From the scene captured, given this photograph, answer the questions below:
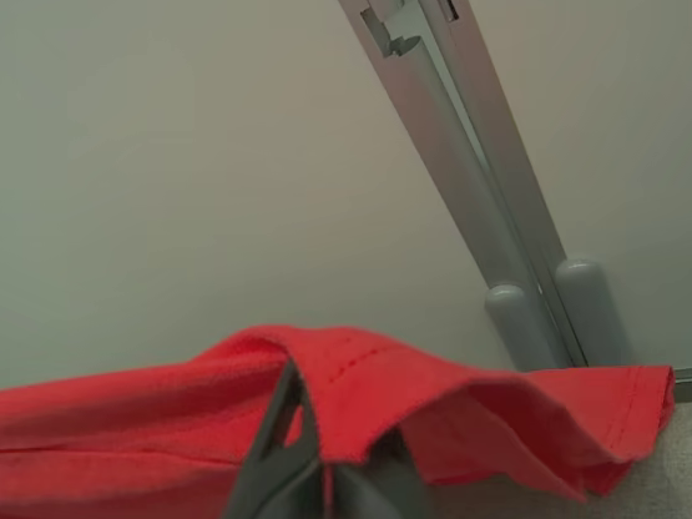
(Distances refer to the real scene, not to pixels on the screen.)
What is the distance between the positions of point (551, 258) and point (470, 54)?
0.18m

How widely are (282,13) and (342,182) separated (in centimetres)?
13.4

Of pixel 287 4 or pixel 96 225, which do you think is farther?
pixel 96 225

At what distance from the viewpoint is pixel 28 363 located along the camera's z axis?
0.78m

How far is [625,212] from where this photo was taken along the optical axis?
1.479 ft

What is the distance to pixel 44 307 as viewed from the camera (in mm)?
685

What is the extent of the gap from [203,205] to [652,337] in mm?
395

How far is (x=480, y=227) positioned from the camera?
496mm

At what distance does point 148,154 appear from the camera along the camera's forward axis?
1.699 ft

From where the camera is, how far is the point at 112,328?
0.68m

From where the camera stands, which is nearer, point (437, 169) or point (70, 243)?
point (437, 169)

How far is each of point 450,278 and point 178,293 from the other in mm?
276

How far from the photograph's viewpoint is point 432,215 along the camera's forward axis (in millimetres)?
498

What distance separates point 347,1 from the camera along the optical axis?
405 millimetres

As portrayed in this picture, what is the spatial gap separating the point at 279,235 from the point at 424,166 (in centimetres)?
14.6

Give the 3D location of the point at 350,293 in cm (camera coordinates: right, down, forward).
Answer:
(0.5, 3.2, 57.3)

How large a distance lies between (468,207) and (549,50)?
0.426 feet

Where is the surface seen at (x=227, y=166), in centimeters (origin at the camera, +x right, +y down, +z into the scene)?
(-9.6, -7.6, 50.9)

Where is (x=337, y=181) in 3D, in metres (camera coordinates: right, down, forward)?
(-0.007, -0.061, 0.496)

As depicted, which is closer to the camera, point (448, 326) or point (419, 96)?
point (419, 96)

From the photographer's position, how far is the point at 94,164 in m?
0.54
